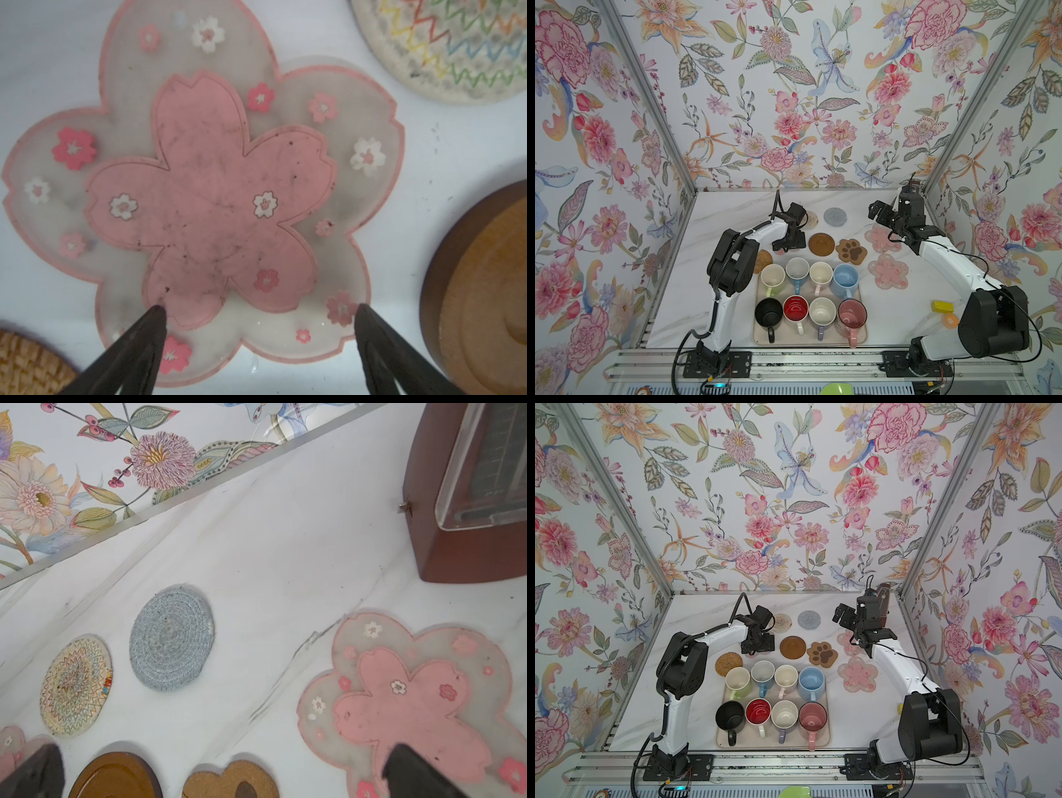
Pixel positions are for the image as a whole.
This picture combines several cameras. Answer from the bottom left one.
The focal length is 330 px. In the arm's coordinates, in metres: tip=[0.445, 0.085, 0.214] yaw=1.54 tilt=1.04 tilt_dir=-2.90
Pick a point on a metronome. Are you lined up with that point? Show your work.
Metronome: at (499, 450)
Going straight down, the gripper lands at: (323, 769)
Gap right in the image ≈ 0.137 m
Gap up in the image ≈ 0.145 m
Image right, in the arm's axes = (cos(yaw), sin(yaw)) = (cos(1.54), sin(1.54)) = (0.031, 1.000)
Image up, in the arm's axes = (-sin(yaw), cos(yaw)) = (-1.000, 0.031)
Move = gap right × image right + gap up × image up = 0.137 × (0.031, 1.000) + 0.145 × (-1.000, 0.031) = (-0.141, 0.141) m
Goal = tip + move = (0.445, 0.085) + (-0.141, 0.141) = (0.304, 0.226) m
Length of the move = √((-0.141)² + 0.141²) = 0.199 m
Lined up (within 0.02 m)? 0.199 ≥ 0.02, so no
